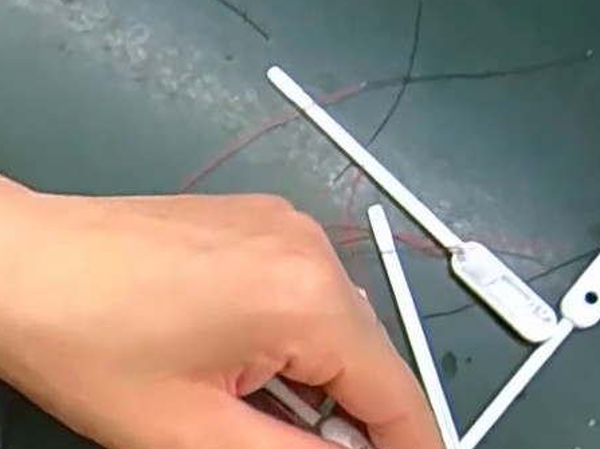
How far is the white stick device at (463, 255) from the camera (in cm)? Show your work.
Endpoints: (266, 71), (551, 336)
Actual size ≈ 14.8 cm
Size in pixels = sqrt((551 - 266)^2 + (336 - 71)^2) = 389 px
Focal length ≈ 800 px
Distance = focal length * actual size / size in pixels = 800 * 14.8 / 389 = 30.4 cm
